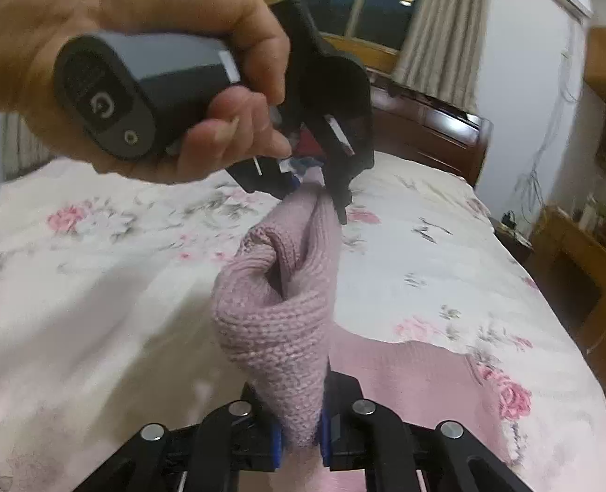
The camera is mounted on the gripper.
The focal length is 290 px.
54 cm: is the surface at (351,326) farther than that from the camera?
(A) Yes
(B) No
B
Compute the depth of the surface at (392,274) in camera coordinates.
(A) 116.8 cm
(B) 54.7 cm
(C) 249.5 cm
B
the surface at (473,346) or the surface at (501,144) nearer to camera
(A) the surface at (473,346)
(B) the surface at (501,144)
A
When you look at this photo, can you tell me which of the two, the surface at (450,137) or the surface at (150,348), is positioned farther away from the camera that took it?
(A) the surface at (150,348)
(B) the surface at (450,137)
B
What's the camera's distance to the surface at (520,114)?
(A) 277.1 cm
(B) 532.1 cm
(C) 75.1 cm
(D) 144.3 cm
D
